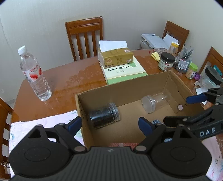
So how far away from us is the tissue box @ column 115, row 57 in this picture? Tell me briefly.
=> 15.6 inches, roughly.
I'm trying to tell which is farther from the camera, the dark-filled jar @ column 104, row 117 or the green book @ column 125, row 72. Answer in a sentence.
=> The green book, it's more distant.
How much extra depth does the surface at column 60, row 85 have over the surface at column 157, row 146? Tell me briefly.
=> Roughly 13.4 inches.
